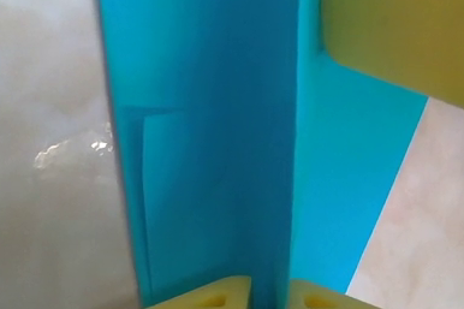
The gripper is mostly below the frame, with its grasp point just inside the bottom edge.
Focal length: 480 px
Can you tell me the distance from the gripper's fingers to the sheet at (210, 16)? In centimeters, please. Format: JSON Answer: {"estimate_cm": 5.9}
